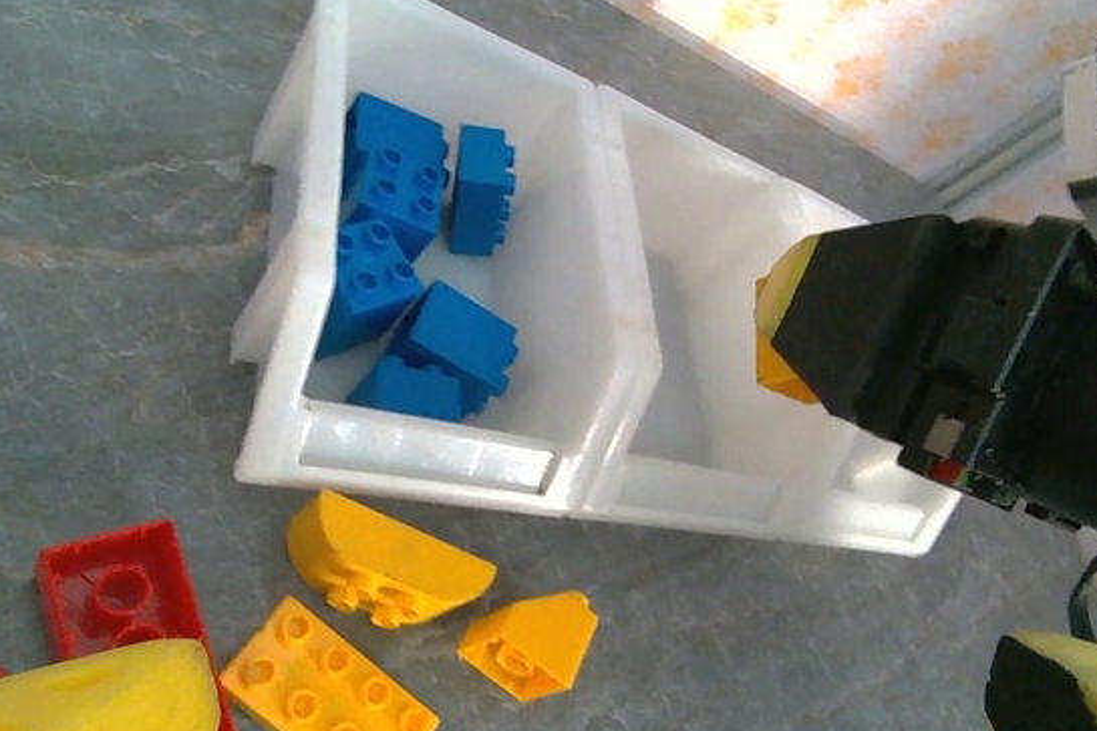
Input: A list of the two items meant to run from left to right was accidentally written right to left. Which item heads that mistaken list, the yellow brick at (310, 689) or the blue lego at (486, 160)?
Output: The blue lego.
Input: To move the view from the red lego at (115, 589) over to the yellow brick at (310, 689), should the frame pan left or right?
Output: Right.
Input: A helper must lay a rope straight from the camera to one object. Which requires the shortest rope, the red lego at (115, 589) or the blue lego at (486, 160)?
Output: The red lego.
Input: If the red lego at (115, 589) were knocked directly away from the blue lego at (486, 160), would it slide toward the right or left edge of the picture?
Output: Left.
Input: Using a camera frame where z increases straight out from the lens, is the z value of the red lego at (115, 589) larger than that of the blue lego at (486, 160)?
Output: No.
